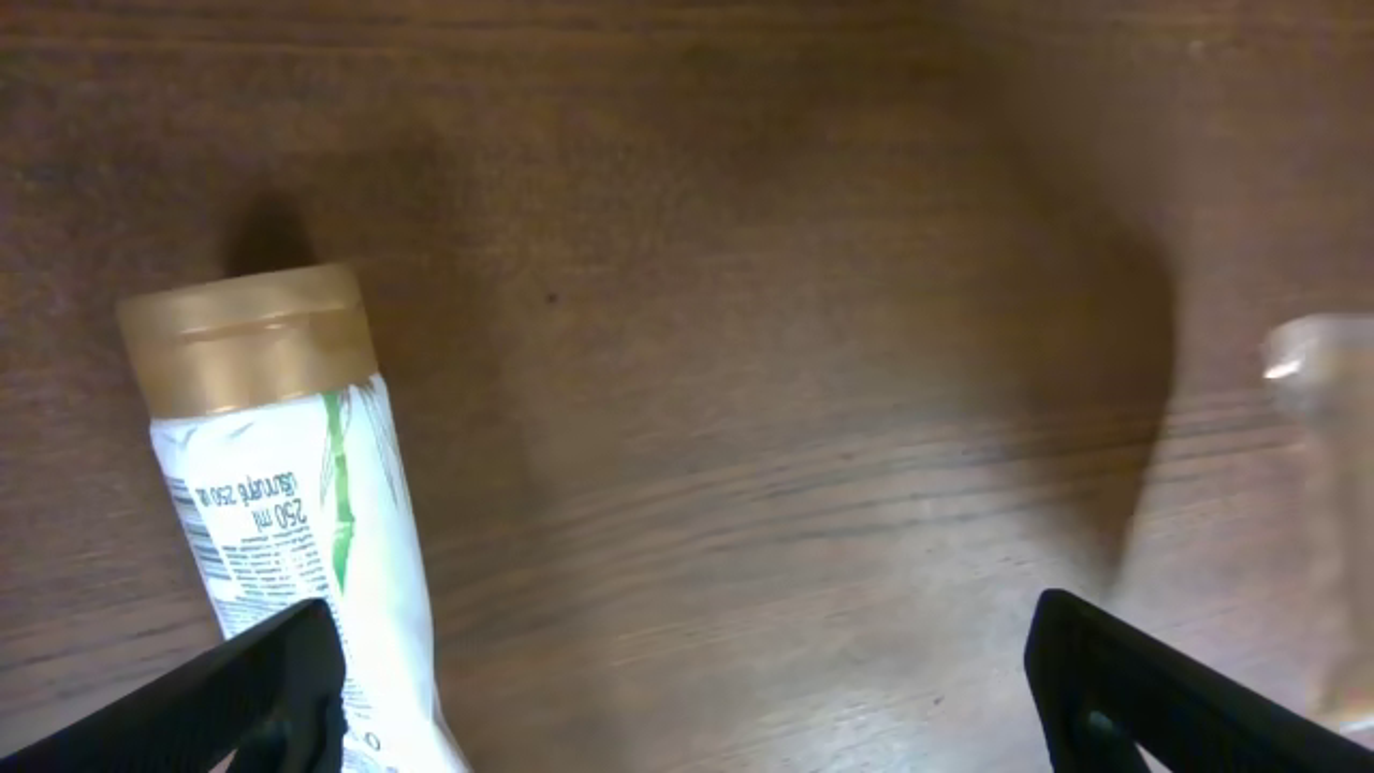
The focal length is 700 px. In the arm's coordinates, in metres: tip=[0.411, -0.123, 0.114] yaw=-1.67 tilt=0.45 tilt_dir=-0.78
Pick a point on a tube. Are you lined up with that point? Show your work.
Tube: pixel (290, 516)
Where the gripper would land: (568, 453)
Offset right in the image ≈ -0.064 m
Offset up in the image ≈ 0.001 m
Image right, in the arm's axes = (cos(yaw), sin(yaw)) = (cos(-1.67), sin(-1.67)) = (-0.099, -0.995)
Image up, in the arm's axes = (-sin(yaw), cos(yaw)) = (0.995, -0.099)
Move = offset right * image right + offset up * image up = -0.064 * (-0.099, -0.995) + 0.001 * (0.995, -0.099) = (0.007, 0.064) m
Target = tip + move = (0.411, -0.123) + (0.007, 0.064) = (0.418, -0.059) m
Distance to move = sqrt(0.007^2 + 0.064^2) = 0.064 m
Lined up (within 0.02 m)? 0.064 >= 0.02, so no
